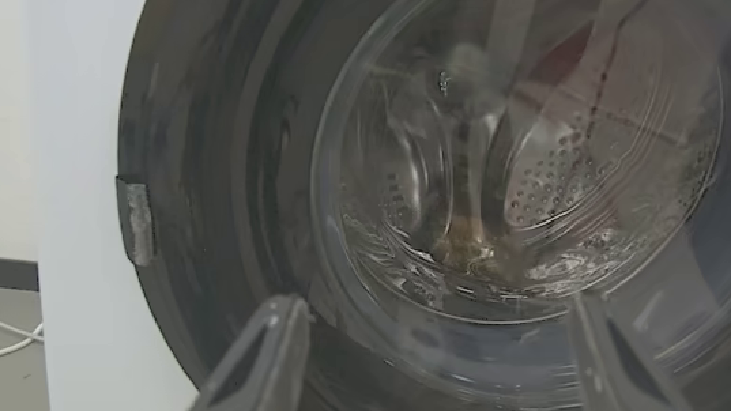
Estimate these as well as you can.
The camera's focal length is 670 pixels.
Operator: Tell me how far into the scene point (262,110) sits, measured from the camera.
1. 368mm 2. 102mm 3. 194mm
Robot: 1. 368mm
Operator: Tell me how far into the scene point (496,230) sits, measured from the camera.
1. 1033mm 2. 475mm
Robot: 2. 475mm
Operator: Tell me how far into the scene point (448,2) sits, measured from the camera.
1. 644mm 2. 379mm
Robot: 2. 379mm
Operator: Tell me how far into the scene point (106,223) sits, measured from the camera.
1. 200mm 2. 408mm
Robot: 2. 408mm
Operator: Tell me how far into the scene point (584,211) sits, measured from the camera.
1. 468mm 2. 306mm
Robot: 1. 468mm
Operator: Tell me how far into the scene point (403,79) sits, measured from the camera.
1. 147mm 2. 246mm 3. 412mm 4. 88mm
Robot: 3. 412mm
